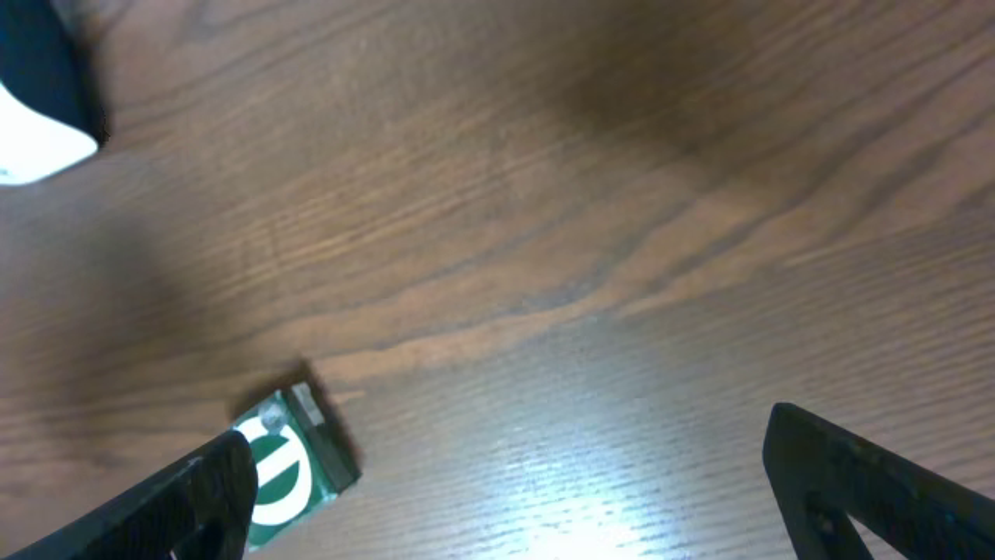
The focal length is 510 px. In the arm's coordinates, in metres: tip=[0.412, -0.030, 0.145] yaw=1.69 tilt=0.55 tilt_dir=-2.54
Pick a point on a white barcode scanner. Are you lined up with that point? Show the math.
White barcode scanner: pixel (53, 133)
Spot straight below the gripper: (580, 367)
Error right in the image: about -0.312 m
Error up in the image: about 0.131 m
Image right, in the arm's axes = (cos(yaw), sin(yaw)) = (cos(1.69), sin(1.69)) = (-0.119, 0.993)
Image up, in the arm's axes = (-sin(yaw), cos(yaw)) = (-0.993, -0.119)
Move = error right * image right + error up * image up = -0.312 * (-0.119, 0.993) + 0.131 * (-0.993, -0.119) = (-0.093, -0.325) m
New position = tip + move = (0.412, -0.030) + (-0.093, -0.325) = (0.319, -0.355) m
Distance to move = sqrt((-0.093)^2 + (-0.325)^2) = 0.338 m
Lined up (within 0.02 m)? 0.338 >= 0.02, so no
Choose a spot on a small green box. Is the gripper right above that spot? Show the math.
Small green box: pixel (305, 467)
Spot straight below the gripper: (580, 367)
Error right in the image: about -0.136 m
Error up in the image: about -0.054 m
Image right, in the arm's axes = (cos(yaw), sin(yaw)) = (cos(1.69), sin(1.69)) = (-0.119, 0.993)
Image up, in the arm's axes = (-sin(yaw), cos(yaw)) = (-0.993, -0.119)
Move = error right * image right + error up * image up = -0.136 * (-0.119, 0.993) + (-0.054) * (-0.993, -0.119) = (0.070, -0.129) m
New position = tip + move = (0.412, -0.030) + (0.070, -0.129) = (0.482, -0.159) m
Distance to move = sqrt(0.070^2 + (-0.129)^2) = 0.147 m
Lined up (within 0.02 m)? 0.147 >= 0.02, so no
